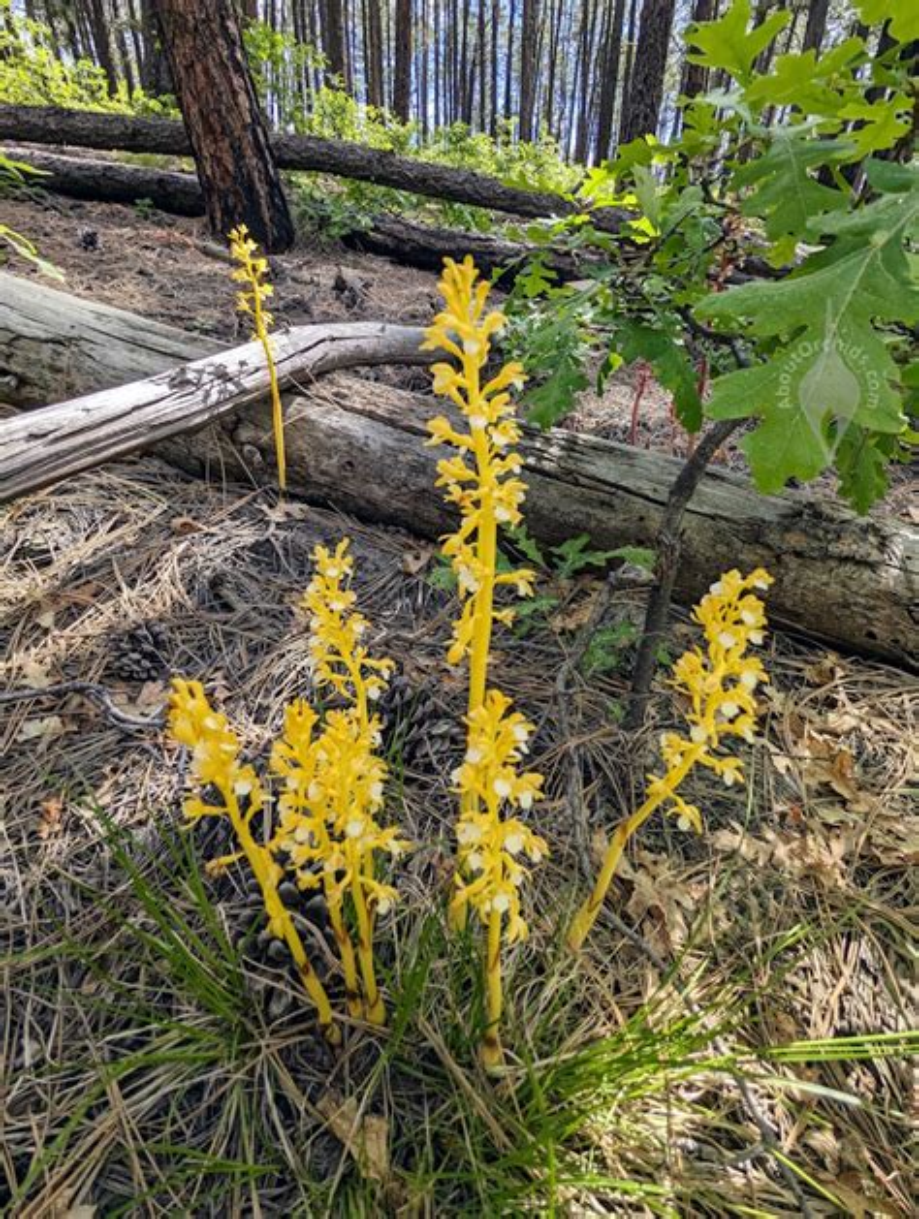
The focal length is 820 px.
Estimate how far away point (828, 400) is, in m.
0.32
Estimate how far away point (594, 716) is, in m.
0.59
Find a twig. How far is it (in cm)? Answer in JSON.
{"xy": [673, 537], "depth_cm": 52.4}
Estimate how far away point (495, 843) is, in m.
0.34
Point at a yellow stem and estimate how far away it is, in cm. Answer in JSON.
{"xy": [285, 919], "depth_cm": 37.2}
